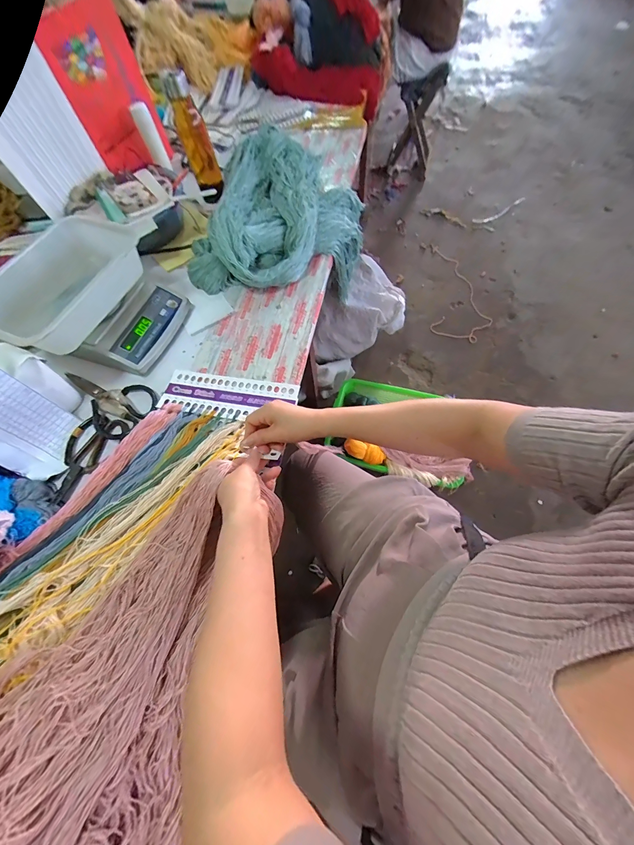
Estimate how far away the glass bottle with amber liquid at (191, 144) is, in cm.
71.0
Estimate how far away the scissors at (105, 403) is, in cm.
57.4
